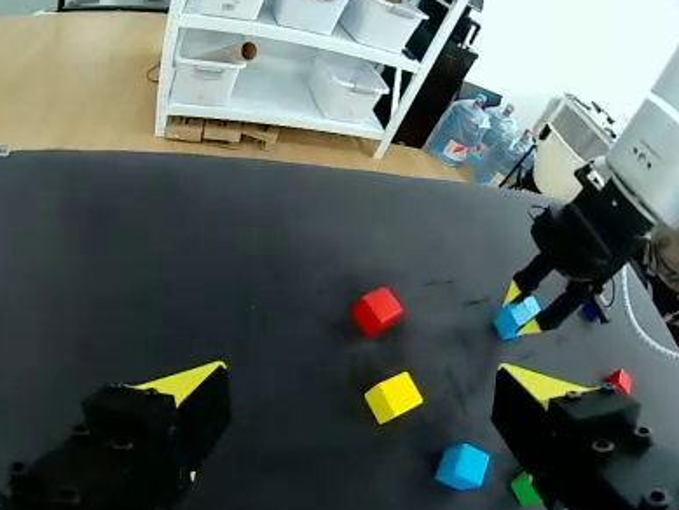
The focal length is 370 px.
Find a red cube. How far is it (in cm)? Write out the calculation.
Position in the image: (376, 313)
Edges: (359, 323), (395, 299)
Apparent size = sqrt((395 - 359)**2 + (323 - 299)**2) = 43 px
Physical size ~ 3.9 cm
Depth = focal length * physical size / apparent size = 370 * 3.9 / 43 = 33.6 cm
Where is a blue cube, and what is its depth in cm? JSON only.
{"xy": [461, 470], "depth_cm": 24.0}
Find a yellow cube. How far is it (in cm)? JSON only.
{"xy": [391, 397], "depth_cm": 26.6}
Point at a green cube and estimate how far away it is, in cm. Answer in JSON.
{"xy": [524, 489], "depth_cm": 25.5}
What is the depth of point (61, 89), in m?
1.33
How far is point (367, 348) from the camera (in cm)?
32.3
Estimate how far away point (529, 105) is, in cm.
254.4
